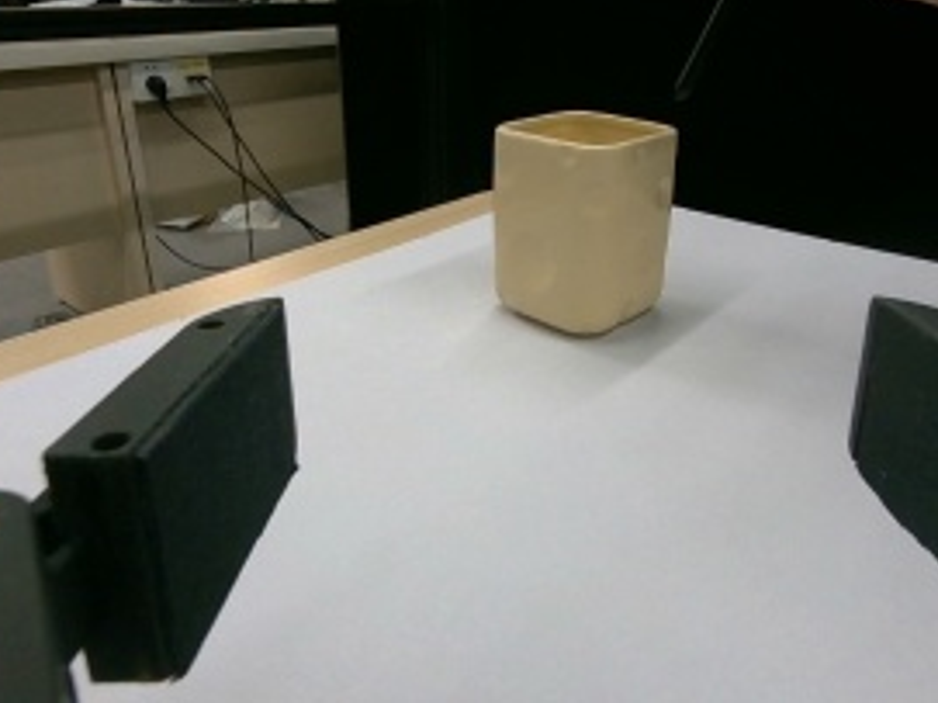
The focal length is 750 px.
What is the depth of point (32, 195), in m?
1.382
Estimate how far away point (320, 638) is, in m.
0.230
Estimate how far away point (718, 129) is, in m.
1.098
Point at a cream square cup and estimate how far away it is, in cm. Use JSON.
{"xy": [583, 161], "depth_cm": 37.9}
